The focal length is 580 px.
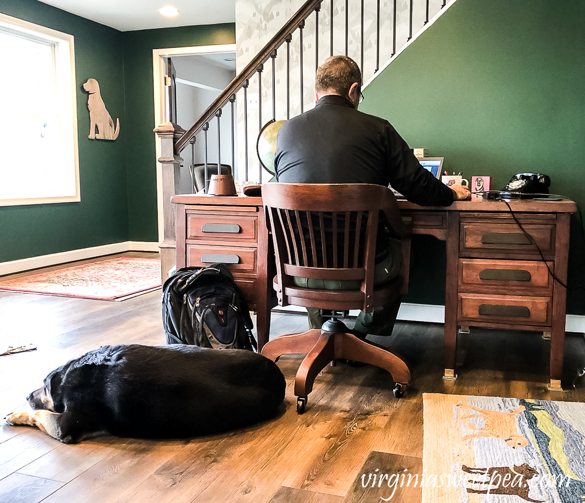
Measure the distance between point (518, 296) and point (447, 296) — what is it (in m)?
0.27

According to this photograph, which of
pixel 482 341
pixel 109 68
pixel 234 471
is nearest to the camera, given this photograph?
pixel 234 471

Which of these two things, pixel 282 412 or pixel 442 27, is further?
pixel 442 27

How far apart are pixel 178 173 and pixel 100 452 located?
1806mm

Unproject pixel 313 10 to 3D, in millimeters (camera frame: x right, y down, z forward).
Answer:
(111, -1289, 3076)

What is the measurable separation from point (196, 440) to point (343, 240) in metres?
0.85

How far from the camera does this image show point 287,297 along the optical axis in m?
2.23

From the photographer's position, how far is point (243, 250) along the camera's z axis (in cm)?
261

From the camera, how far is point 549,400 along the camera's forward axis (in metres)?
2.11

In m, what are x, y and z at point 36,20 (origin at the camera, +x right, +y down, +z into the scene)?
(-2.40, -2.17, 5.40)

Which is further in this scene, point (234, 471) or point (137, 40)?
point (137, 40)

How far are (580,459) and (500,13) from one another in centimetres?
227

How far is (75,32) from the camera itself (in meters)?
5.90

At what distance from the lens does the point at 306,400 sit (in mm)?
2033

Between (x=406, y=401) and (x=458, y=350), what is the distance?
0.82 meters

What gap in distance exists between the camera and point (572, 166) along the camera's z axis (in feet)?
9.70

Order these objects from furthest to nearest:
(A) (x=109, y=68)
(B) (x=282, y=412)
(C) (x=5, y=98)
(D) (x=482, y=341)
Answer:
(A) (x=109, y=68), (C) (x=5, y=98), (D) (x=482, y=341), (B) (x=282, y=412)

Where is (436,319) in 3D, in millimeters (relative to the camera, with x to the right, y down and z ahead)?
(829, 392, 3312)

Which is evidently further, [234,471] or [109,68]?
[109,68]

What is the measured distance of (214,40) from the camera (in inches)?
248

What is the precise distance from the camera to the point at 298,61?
152 inches

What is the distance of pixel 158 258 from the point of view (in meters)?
6.03

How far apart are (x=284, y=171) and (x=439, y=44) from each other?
1415mm
